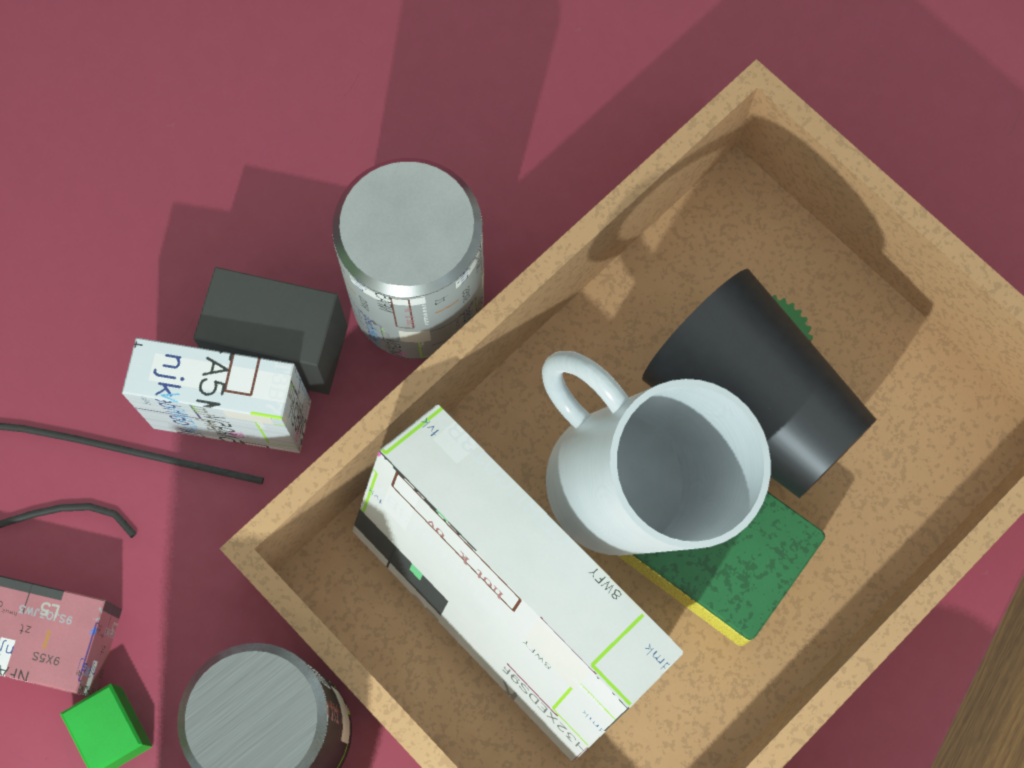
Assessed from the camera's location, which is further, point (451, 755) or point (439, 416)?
point (451, 755)

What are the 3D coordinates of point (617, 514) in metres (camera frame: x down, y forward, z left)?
(0.058, 0.651, -0.046)

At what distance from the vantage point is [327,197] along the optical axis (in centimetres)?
84.8

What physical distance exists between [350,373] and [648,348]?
16.6 cm

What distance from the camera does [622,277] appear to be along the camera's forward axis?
83.2cm

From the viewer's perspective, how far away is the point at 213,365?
0.743 meters

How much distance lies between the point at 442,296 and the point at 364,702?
200 mm

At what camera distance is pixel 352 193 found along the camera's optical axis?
0.730 metres

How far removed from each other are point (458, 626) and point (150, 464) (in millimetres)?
194

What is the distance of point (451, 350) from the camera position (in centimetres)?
74.4

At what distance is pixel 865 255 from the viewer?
830mm

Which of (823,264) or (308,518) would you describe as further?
(823,264)

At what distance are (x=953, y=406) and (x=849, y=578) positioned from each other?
4.50 inches

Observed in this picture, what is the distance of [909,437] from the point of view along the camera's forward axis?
80.8 cm

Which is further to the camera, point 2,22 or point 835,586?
point 2,22

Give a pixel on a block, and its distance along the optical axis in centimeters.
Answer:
[274, 324], 76.7 centimeters

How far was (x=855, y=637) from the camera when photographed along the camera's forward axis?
2.499 ft

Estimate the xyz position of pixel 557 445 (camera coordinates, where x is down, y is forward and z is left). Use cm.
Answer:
(3.1, 74.2, -2.3)
